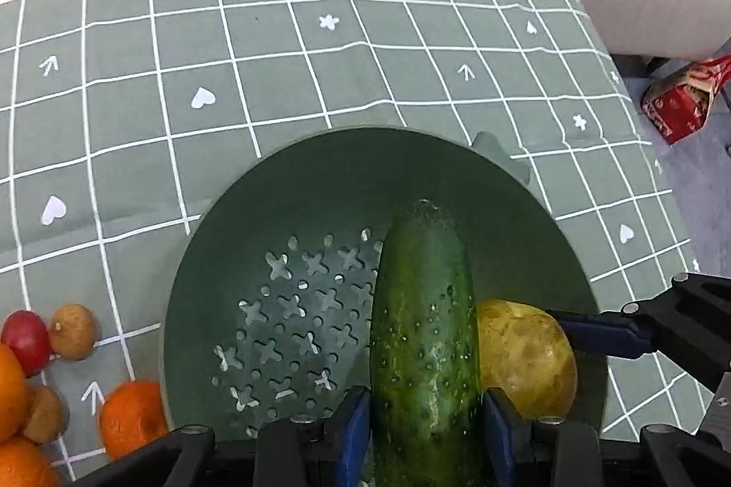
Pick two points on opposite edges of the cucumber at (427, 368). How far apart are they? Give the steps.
Physical size ≈ 3.2 cm
Opposite edges: (370, 371), (478, 367)
Size in the image = √((478 − 370)² + (371 − 367)²) = 108 px
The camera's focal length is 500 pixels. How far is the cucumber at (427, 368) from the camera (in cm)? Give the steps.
Depth = focal length × physical size / size in the image = 500 × 3.2 / 108 = 14.8 cm
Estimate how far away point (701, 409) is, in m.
0.371
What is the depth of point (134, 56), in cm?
24.0
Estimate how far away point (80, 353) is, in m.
0.187
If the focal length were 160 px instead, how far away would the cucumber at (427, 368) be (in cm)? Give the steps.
Depth = focal length × physical size / size in the image = 160 × 3.2 / 108 = 4.7 cm
